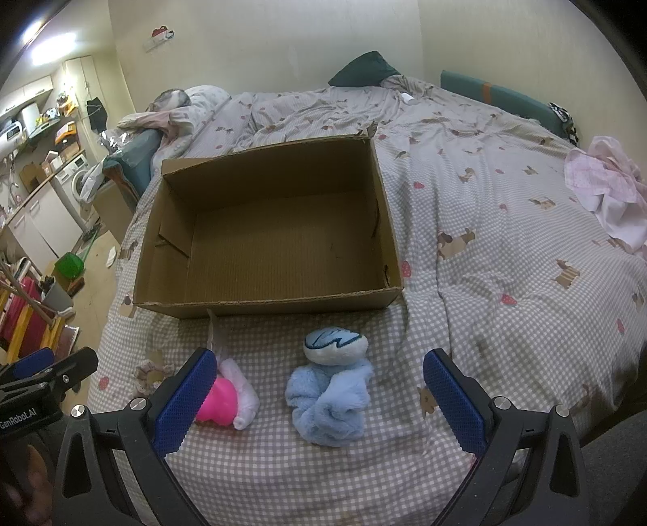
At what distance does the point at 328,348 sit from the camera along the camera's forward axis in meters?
0.19

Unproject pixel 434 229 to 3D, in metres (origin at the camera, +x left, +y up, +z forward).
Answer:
(-0.167, 0.076, 0.337)

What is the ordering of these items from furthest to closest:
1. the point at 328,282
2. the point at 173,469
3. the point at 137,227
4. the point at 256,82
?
1. the point at 256,82
2. the point at 137,227
3. the point at 328,282
4. the point at 173,469

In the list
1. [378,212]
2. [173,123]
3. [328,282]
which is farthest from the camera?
[173,123]

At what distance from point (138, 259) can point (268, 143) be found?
0.49 m

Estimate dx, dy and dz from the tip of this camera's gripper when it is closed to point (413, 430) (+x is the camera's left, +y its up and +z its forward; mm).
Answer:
(-78, -91, 45)

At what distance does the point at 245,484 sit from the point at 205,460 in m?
0.05

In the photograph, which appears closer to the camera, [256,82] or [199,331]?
[199,331]

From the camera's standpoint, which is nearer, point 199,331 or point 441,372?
point 441,372

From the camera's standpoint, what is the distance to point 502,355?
19.8cm

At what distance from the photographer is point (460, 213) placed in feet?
1.11

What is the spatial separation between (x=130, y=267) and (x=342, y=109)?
1068mm

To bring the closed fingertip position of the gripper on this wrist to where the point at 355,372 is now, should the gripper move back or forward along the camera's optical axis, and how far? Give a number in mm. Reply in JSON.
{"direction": "forward", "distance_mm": 58}

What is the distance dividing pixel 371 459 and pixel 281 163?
335mm

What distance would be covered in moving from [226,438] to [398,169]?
502 millimetres

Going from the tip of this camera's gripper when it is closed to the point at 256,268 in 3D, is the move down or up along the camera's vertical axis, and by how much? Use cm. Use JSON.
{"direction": "up", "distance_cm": 5.2}

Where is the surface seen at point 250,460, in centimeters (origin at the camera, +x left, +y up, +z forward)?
(6.4, -16.2, 17.4)

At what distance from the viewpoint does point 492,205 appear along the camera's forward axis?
345 millimetres

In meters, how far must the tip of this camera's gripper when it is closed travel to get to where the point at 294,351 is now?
0.13

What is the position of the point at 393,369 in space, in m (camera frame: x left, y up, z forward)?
(-0.066, -0.082, 0.213)

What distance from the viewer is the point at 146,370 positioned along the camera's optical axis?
0.704 ft

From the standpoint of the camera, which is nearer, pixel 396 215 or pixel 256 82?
pixel 396 215

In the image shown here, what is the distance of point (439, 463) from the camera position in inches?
6.00

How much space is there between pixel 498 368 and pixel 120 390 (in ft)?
1.50

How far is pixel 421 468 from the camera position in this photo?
0.15 meters

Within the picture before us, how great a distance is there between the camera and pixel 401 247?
0.33 meters

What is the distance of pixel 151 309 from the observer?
0.793 feet
